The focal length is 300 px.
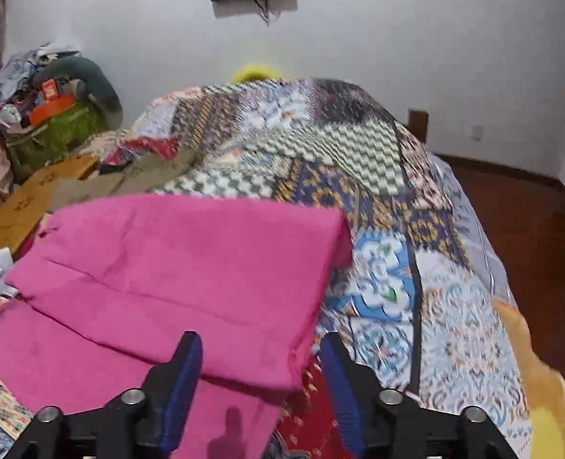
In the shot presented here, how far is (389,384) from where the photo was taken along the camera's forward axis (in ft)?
0.71

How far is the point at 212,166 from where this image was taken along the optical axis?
1.372 ft

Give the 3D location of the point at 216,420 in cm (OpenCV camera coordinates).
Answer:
(-3.6, 10.6, 13.9)

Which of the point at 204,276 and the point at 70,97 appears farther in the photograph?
the point at 70,97

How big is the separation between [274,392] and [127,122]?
6.328ft

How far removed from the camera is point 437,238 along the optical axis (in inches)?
15.01

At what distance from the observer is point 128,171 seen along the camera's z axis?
0.56 meters

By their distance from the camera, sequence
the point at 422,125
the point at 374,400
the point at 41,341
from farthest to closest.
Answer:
the point at 422,125
the point at 41,341
the point at 374,400

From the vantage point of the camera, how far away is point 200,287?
0.727 ft

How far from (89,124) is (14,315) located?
171.6 cm

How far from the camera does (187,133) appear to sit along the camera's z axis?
0.72m

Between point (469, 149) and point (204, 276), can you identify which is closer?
point (204, 276)

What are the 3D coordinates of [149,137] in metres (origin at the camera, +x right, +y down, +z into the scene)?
(-0.346, -0.255, 0.714)

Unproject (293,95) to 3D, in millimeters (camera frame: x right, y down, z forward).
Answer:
(33, -347, 716)

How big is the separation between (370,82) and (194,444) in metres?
1.63

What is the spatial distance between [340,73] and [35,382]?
1.62 m

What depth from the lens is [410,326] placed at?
25.5 centimetres

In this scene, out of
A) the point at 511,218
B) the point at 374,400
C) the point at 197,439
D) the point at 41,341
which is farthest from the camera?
the point at 511,218

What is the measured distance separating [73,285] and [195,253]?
115 millimetres

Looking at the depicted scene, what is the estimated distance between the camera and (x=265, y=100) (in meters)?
0.76

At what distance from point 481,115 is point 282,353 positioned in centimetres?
183.0

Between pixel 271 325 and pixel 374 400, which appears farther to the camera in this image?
pixel 271 325

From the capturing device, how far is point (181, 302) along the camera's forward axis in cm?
21.0
